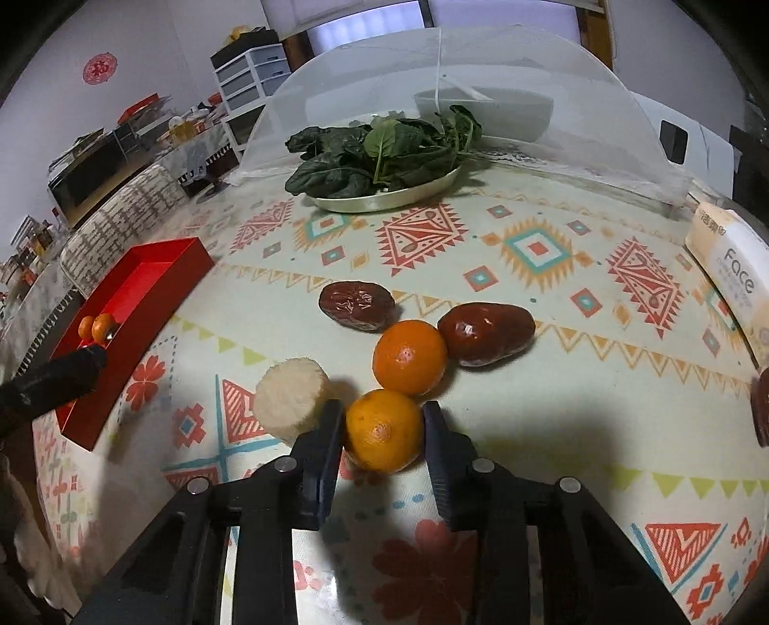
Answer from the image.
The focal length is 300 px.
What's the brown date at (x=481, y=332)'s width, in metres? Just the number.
0.03
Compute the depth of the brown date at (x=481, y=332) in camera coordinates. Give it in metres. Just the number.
0.12
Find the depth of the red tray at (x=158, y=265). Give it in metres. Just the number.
0.31
